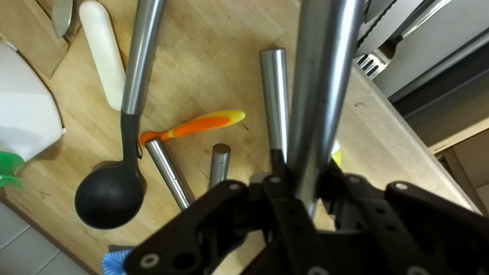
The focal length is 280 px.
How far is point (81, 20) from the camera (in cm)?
26.9
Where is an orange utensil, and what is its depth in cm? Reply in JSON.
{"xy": [221, 118], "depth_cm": 26.2}
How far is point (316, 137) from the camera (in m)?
0.12
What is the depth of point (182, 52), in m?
0.27
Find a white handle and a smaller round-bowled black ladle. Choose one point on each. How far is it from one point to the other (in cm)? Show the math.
White handle: at (94, 14), depth ≈ 26.4 cm
Smaller round-bowled black ladle: at (109, 196), depth ≈ 38.5 cm
Gap in the image plane ≈ 20.1 cm
Depth gap = 38.5 - 26.4 = 12.1 cm
Straight-line distance = √(gap in the image plane² + depth gap²) = √(20.1² + 12.1²) = 23.5 cm
